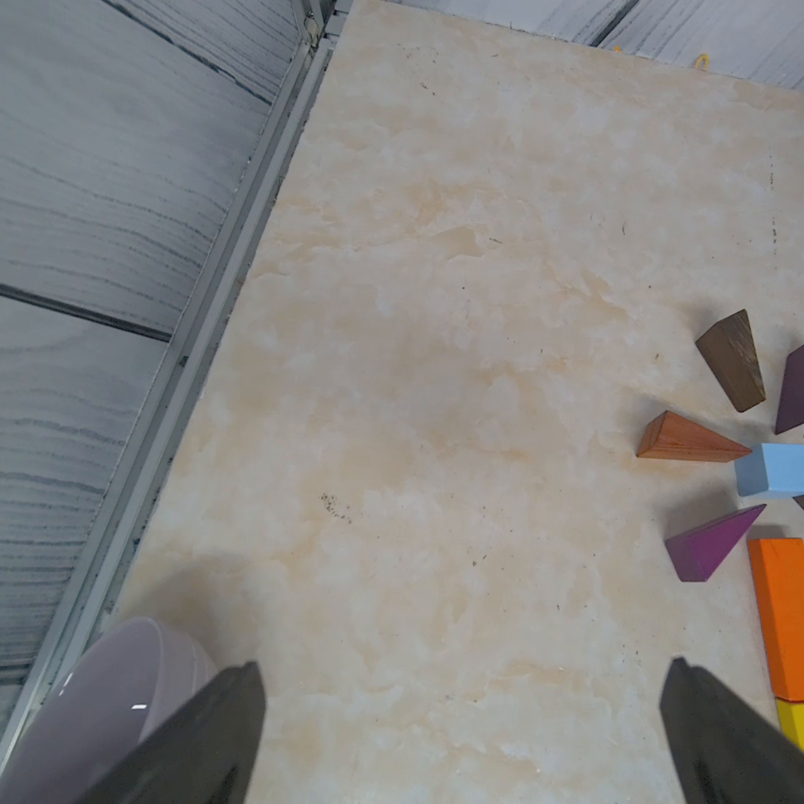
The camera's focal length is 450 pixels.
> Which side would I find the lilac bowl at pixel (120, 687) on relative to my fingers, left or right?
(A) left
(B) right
(A) left
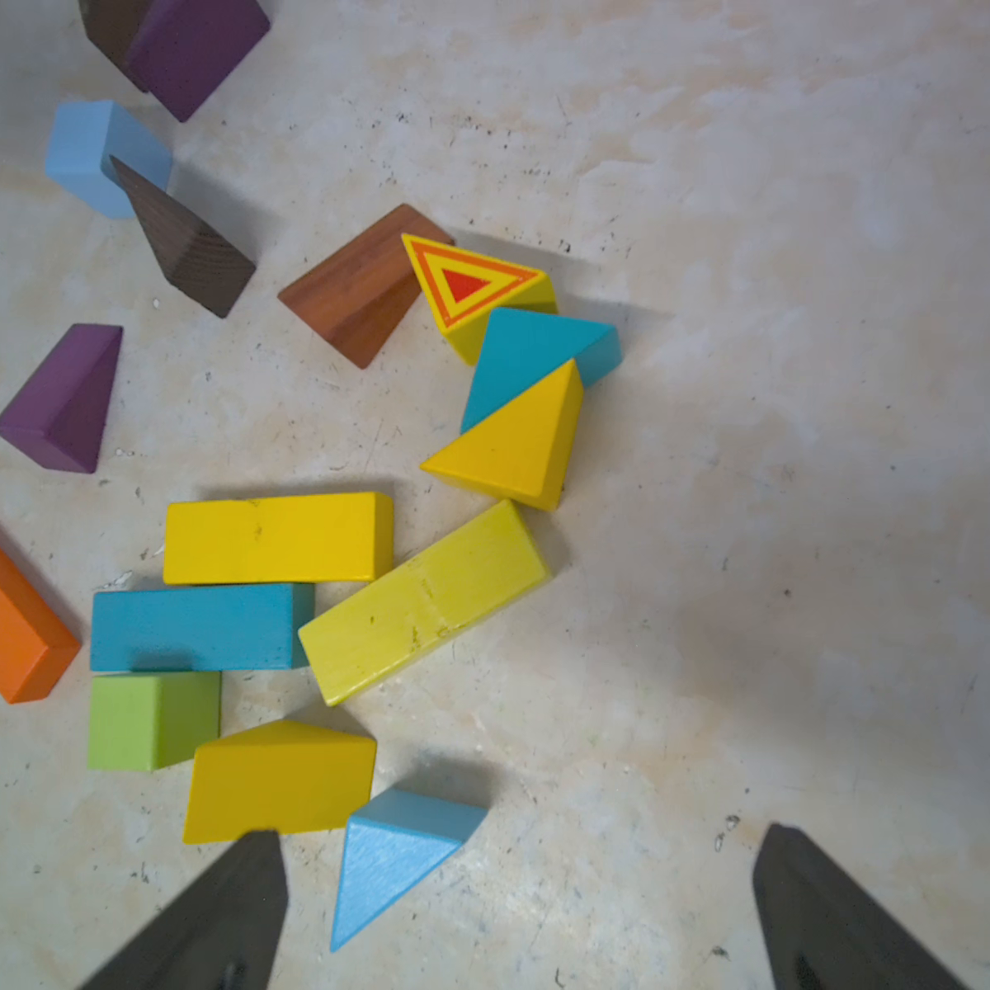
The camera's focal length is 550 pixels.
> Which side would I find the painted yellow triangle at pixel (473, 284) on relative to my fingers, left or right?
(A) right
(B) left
(B) left
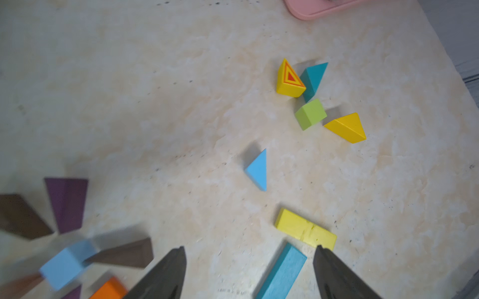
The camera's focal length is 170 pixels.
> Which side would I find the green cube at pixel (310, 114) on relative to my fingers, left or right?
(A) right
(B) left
(A) right
